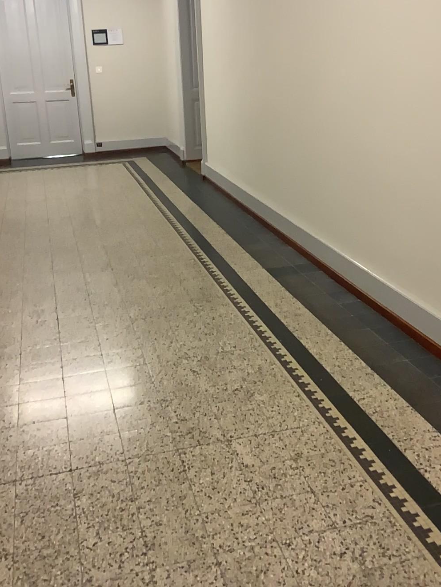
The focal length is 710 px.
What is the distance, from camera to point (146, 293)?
177 inches

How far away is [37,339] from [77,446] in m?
1.15

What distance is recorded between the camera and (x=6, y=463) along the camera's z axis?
2760mm

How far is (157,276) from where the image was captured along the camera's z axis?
4.79m

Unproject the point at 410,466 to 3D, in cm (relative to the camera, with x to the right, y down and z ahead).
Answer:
(68, 62, 260)

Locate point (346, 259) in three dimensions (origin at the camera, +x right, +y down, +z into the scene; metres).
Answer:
(0.79, -0.21, 4.42)

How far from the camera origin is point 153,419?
3.03m

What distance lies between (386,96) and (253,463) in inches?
81.3

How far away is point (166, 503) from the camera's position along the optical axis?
2492 millimetres

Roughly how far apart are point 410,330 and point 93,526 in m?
2.03

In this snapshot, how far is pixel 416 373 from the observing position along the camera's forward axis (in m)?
3.27

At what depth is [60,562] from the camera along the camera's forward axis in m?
2.24

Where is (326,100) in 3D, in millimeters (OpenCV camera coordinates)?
(679, -1232, 4421)

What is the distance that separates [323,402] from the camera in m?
3.07

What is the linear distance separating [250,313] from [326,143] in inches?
50.1

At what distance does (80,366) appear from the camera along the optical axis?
11.6ft
